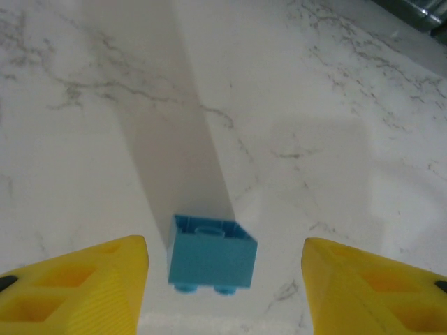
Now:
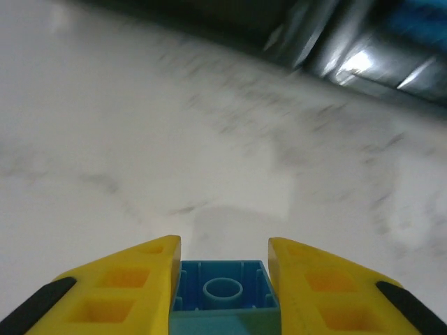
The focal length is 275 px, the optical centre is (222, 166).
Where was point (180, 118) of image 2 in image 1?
[299, 66]
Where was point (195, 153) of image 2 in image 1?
[308, 102]
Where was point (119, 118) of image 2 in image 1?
[244, 56]
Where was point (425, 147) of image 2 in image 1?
out of view
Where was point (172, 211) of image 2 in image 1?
[280, 155]
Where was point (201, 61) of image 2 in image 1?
[324, 15]
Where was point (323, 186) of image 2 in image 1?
[411, 153]
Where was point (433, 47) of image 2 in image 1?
out of view
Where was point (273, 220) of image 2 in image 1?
[366, 178]
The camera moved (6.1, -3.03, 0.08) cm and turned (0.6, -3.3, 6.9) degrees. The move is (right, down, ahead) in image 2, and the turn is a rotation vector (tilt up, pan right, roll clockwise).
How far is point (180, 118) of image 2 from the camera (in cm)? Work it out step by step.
Match in image 1: (299, 66)
Lens distortion: small
Corrected for the turn = (299, 66) rotated by (-0.6, 3.3, -6.9) degrees = (303, 58)
Disparity in x = 303 - 180 = 123 px
Pixels from centre = 303 - 222 = 81 px
Depth = (focal length * move right - pixels from centre * move ahead) / disparity = (275 * 6.1 - 81 * 0.08) / 123 = (1677.5 - 6.48) / 123 = 1671.02 / 123 = 13.6 cm
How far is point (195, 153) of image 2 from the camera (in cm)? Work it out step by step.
Match in image 1: (308, 102)
Lens distortion: small
Corrected for the turn = (308, 102) rotated by (-0.6, 3.3, -6.9) degrees = (317, 93)
Disparity in x = 317 - 195 = 122 px
Pixels from centre = 317 - 222 = 95 px
Depth = (focal length * move right - pixels from centre * move ahead) / disparity = (275 * 6.1 - 95 * 0.08) / 122 = (1677.5 - 7.6) / 122 = 1669.9 / 122 = 13.7 cm
